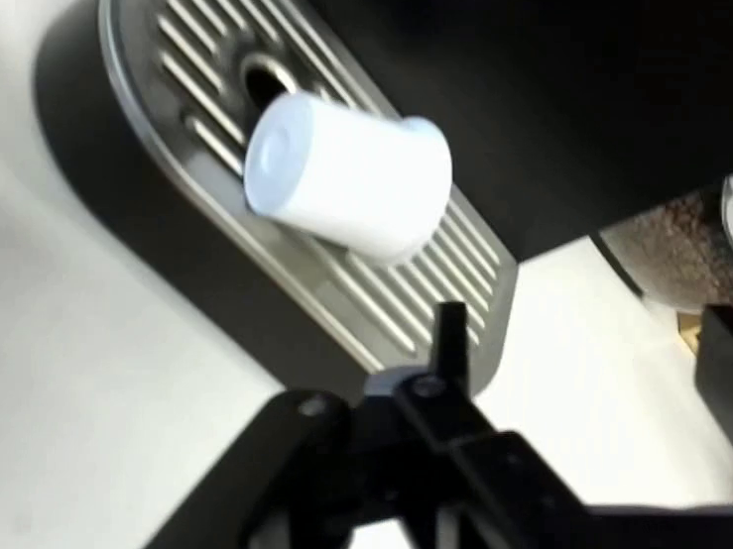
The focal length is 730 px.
Check whether the distance from the camera to the coffeemaker at pixel <189, 9> is below 10 cm. (yes/no)
no
The white coffee pod at pixel <349, 182> or the bean jar at pixel <671, 251>: which one is farther away from the camera?
bean jar
Which is the more distant of the spot at <303, 114> and the spot at <694, 30>?
spot at <694, 30>
If I'm looking through this camera, how far away is the spot at <212, 40> in cm?
23.6
Depth-wise, how much farther is the spot at <320, 132> than the spot at <408, 416> in cm?
9.4
Please tell me the depth of the spot at <396, 253> as seen from the camera. Use cm.
23.8
Work out how far the white coffee pod at pixel <349, 182> is from the bean jar at pixel <671, 251>. Use cm.
39.5
